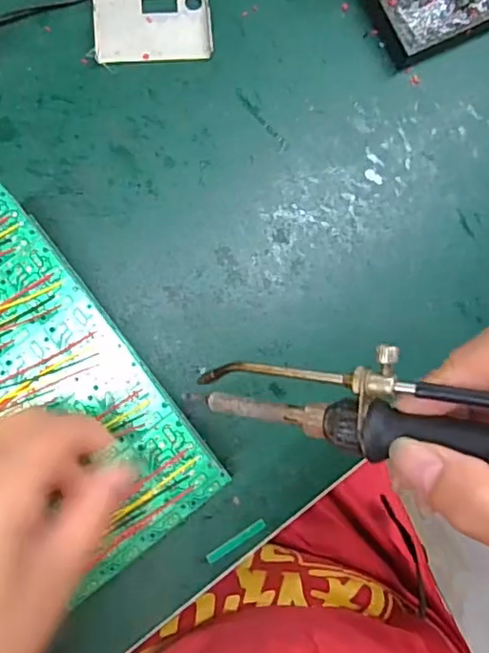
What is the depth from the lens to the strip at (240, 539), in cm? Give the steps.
Opposite edges: (207, 562), (265, 523)
Actual size parallel to the image plane ~ 3.7 cm
Size in the image = sqrt((265 - 207)**2 + (562 - 523)**2) = 70 px
Focal length ~ 570 px
Depth = focal length * actual size / size in the image = 570 * 3.7 / 70 = 30.1 cm
